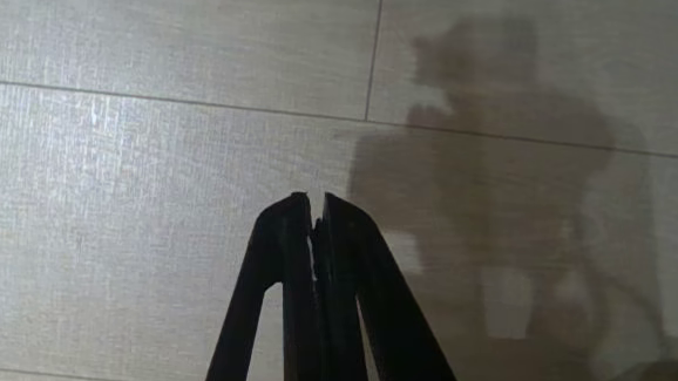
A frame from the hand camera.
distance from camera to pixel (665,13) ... 53.0 cm.
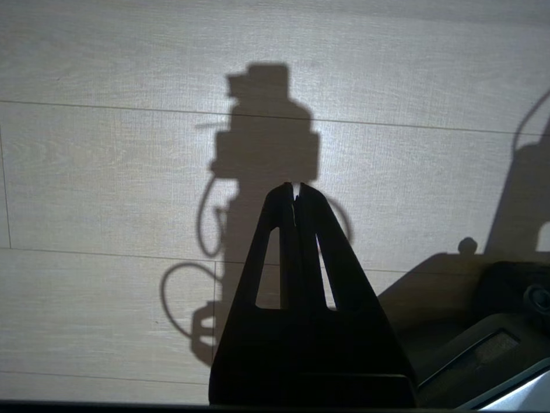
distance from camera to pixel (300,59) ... 47.1 cm.
